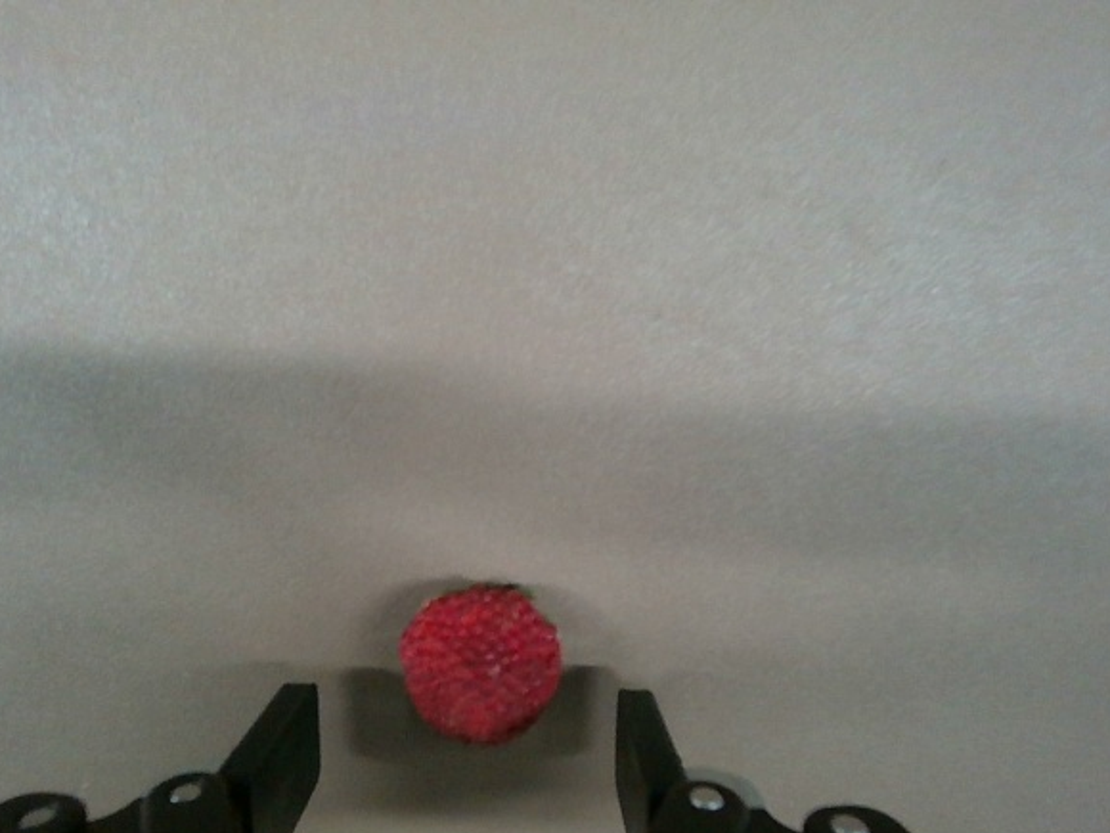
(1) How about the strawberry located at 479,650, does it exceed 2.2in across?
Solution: Nope
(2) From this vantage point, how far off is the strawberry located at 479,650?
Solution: Close to 0.147m.
